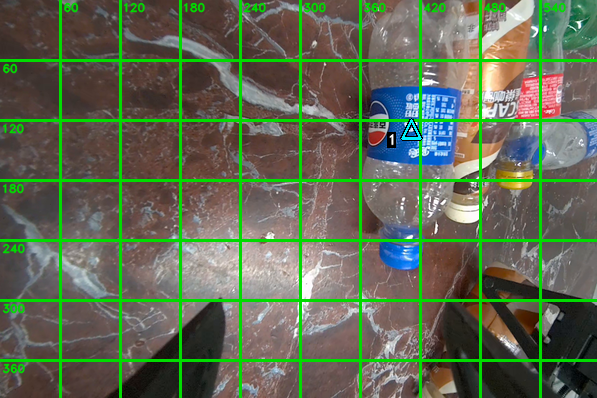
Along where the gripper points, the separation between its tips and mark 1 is 8.1 cm.
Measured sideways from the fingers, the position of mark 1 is 4.7 cm right.
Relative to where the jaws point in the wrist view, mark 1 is 4.1 cm up.
